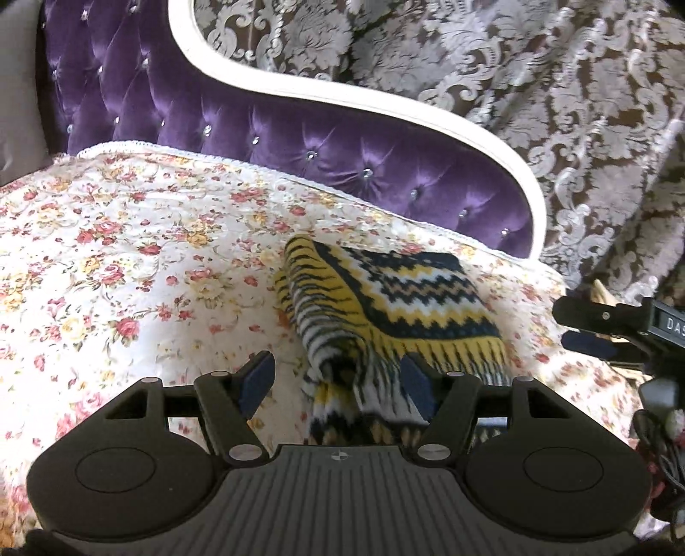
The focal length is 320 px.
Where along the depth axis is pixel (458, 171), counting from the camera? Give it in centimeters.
It's about 49.4 centimeters away.
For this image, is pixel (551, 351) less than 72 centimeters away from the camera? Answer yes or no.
Yes
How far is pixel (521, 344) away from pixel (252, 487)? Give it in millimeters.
Estimated: 421 millimeters.
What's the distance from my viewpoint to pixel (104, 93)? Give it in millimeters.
It's 385 millimeters away.
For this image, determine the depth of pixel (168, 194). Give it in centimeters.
It's roughly 37.1 centimeters from the lens.
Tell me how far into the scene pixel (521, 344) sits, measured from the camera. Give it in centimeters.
Roughly 37.8 centimeters.
